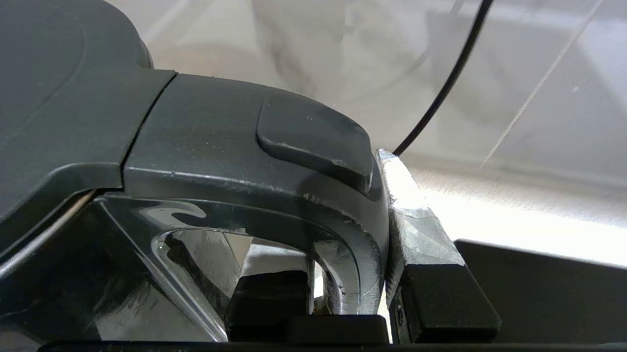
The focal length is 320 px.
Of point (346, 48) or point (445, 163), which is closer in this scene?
point (346, 48)

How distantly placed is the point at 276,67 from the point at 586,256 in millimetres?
393

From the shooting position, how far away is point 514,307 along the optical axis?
0.311m

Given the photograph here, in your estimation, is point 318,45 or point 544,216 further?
point 544,216

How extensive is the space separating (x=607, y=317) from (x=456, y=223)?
0.160 metres

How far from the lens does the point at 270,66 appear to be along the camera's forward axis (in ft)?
0.950

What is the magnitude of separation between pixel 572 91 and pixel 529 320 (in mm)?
216

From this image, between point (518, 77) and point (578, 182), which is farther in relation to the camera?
point (578, 182)

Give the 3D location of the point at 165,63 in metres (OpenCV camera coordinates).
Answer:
(-0.144, -0.114, 0.303)

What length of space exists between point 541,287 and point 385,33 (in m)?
0.299

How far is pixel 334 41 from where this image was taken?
263 mm

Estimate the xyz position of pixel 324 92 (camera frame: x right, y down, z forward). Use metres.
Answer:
(0.009, -0.085, 0.302)

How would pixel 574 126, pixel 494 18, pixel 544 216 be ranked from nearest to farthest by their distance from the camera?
pixel 494 18 → pixel 574 126 → pixel 544 216

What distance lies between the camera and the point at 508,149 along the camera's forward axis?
0.325 m

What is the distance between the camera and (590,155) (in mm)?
317

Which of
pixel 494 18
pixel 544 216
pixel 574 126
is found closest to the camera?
pixel 494 18

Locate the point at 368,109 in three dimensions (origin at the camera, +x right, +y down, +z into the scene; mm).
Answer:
(52, -70, 311)

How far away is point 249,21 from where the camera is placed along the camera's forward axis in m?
0.260

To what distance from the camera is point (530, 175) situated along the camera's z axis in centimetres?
34.9

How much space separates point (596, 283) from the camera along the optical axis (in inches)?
13.01

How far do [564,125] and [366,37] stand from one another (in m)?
0.206

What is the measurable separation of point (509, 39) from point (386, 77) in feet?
0.318

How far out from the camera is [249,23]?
0.262m
